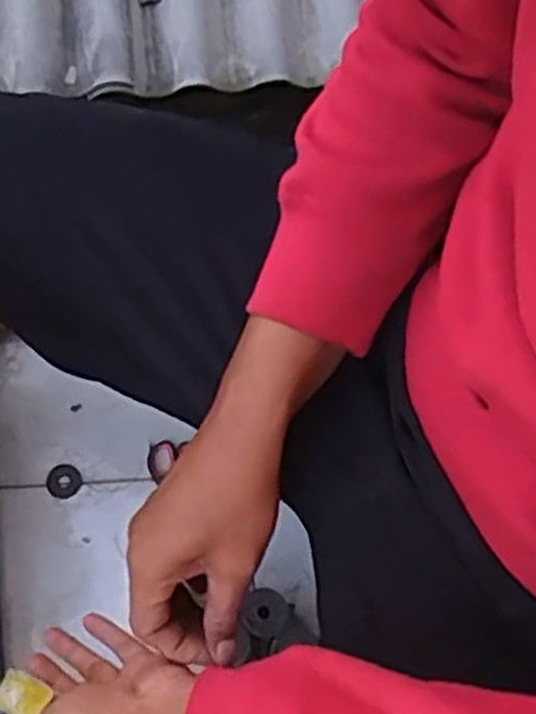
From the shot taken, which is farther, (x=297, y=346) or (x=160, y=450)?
(x=160, y=450)

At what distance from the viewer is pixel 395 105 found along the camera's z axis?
435mm

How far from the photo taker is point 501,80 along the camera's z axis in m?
0.437

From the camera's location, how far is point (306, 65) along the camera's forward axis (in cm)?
79.1

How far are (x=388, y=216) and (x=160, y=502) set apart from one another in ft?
0.673

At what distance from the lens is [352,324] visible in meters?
0.474

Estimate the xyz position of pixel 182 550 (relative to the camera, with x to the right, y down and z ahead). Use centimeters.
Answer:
(-4.8, 10.8, 45.1)

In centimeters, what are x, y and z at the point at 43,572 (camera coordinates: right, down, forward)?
(-22.2, 21.3, 79.2)

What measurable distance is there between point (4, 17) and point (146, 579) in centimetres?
58.9

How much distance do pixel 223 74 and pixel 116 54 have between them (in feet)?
0.344

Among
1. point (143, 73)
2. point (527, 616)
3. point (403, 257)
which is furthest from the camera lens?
point (143, 73)

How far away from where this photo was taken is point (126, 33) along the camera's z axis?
2.510 feet

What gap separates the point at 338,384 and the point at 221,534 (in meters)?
0.119

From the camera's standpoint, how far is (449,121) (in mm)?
440

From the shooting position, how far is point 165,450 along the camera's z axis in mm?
833

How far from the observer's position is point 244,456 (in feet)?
1.478

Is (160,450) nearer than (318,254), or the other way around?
(318,254)

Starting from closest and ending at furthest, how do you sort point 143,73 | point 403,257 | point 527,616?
point 527,616 → point 403,257 → point 143,73

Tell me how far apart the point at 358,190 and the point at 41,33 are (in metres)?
0.485

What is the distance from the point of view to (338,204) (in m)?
0.444

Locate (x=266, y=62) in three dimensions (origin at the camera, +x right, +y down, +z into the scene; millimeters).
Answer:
(-2, -279, 777)

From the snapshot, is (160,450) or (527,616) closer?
(527,616)

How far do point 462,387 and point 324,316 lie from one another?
0.087m
